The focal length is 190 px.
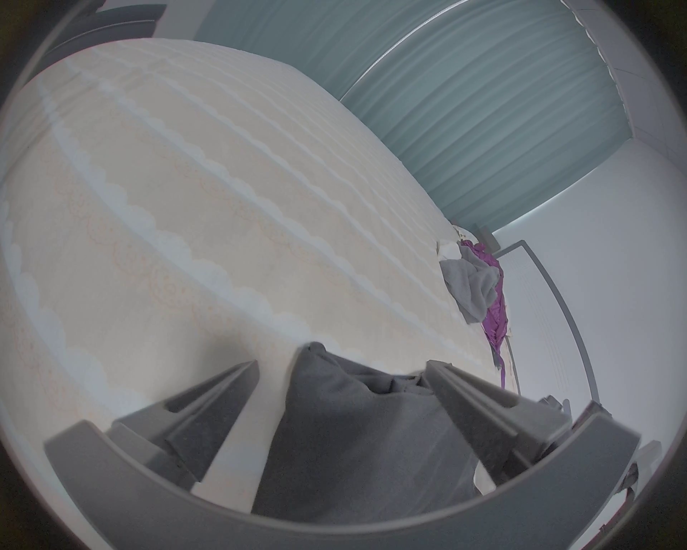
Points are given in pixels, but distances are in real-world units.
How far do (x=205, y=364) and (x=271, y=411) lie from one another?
0.041 m

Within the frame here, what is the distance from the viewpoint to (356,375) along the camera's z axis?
11.9cm

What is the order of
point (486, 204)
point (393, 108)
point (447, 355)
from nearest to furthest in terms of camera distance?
point (447, 355) < point (393, 108) < point (486, 204)

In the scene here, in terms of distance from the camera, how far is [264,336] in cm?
9.8

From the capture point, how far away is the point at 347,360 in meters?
0.121

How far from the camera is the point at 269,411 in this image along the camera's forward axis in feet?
0.262

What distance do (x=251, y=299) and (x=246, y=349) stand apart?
29 mm

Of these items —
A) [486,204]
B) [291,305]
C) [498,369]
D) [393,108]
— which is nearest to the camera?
[291,305]

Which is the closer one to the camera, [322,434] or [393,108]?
[322,434]

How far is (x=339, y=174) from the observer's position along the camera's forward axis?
0.863ft

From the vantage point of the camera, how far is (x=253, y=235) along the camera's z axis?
0.121 metres

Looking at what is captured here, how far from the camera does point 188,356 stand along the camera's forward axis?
6.7 centimetres

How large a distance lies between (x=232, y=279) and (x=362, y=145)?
571 mm

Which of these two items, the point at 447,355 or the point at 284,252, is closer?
the point at 284,252

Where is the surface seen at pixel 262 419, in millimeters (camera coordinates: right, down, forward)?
(-41, 73, 76)

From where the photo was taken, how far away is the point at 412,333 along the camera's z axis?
202mm

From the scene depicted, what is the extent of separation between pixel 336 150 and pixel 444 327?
1.206 ft

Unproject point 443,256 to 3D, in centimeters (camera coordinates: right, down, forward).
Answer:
(25.1, -4.6, 43.1)

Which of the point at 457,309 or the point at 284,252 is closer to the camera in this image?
the point at 284,252

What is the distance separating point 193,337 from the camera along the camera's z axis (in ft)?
0.239

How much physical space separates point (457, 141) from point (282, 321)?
162.2 cm

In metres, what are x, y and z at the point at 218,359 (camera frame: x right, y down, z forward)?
(-0.061, 0.041, 0.077)

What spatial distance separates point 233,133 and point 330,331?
218 millimetres
